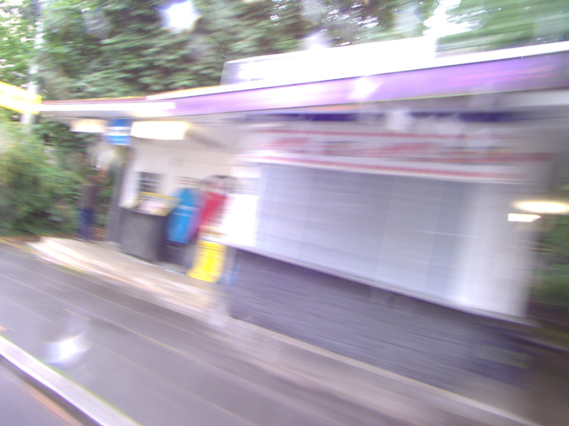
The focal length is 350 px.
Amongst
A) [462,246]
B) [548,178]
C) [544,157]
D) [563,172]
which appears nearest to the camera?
[462,246]

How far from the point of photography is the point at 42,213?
35.8 feet

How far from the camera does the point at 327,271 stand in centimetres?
413

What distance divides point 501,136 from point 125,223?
25.8ft

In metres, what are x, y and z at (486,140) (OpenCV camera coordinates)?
(2.05, -0.71, 3.64)

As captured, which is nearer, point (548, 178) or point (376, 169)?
point (376, 169)

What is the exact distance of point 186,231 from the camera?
7.92 meters

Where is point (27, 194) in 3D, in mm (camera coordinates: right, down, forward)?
(-7129, -503, 9565)

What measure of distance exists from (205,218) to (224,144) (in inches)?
65.9

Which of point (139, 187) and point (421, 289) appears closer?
point (421, 289)

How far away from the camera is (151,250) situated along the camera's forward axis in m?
7.77

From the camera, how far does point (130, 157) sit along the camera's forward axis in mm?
9818

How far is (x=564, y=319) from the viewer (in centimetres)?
727

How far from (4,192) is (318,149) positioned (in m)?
9.00

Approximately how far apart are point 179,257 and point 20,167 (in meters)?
5.07

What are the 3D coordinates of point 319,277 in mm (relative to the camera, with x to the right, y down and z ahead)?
(439, 780, 4411)

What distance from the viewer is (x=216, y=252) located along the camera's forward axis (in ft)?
24.5

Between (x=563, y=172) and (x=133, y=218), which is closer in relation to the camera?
(x=563, y=172)

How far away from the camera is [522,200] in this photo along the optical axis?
4832mm

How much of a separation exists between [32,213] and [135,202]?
4.15 meters

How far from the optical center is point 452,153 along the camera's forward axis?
3.81 meters

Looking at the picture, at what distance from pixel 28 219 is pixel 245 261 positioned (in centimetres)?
848

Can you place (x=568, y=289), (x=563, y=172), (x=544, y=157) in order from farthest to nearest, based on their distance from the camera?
(x=568, y=289) → (x=563, y=172) → (x=544, y=157)
